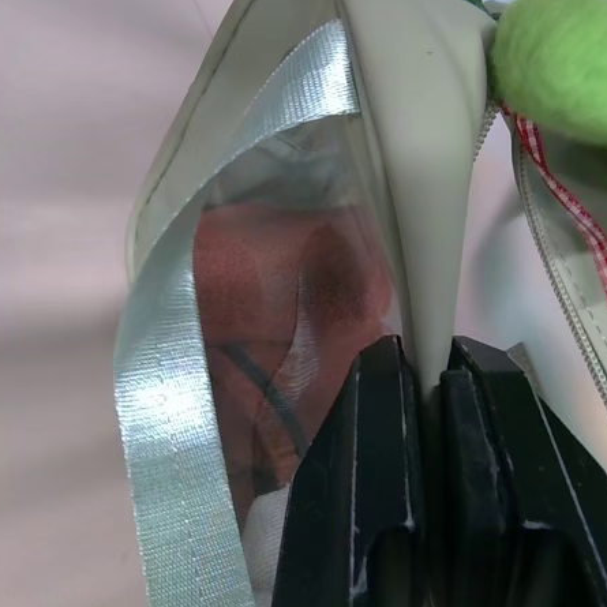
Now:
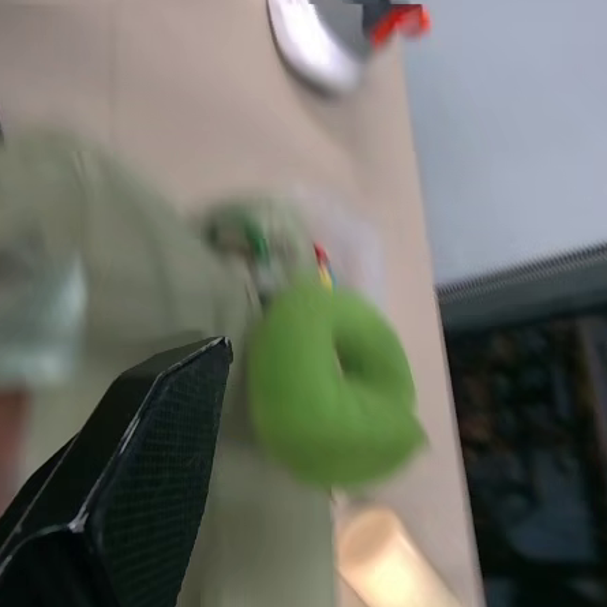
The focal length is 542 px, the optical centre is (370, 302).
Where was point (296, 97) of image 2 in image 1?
hidden
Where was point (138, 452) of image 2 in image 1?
on the gripper
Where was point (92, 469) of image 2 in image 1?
on the gripper
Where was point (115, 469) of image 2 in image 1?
on the gripper
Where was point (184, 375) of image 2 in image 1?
on the gripper
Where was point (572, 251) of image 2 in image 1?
out of view
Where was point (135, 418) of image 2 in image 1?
on the gripper
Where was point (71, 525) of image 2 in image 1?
on the gripper
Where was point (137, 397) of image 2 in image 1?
on the gripper
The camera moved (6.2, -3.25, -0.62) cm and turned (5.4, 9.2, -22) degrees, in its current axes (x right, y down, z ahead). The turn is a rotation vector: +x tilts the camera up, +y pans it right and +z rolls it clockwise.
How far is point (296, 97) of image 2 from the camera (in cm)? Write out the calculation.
Same point in image 1: hidden, so can't triangulate
Estimated depth ≈ 48.6 cm
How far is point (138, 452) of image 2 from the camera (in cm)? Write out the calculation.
Same point in image 1: it moves with the camera, so can't triangulate
Estimated depth ≈ 6.5 cm
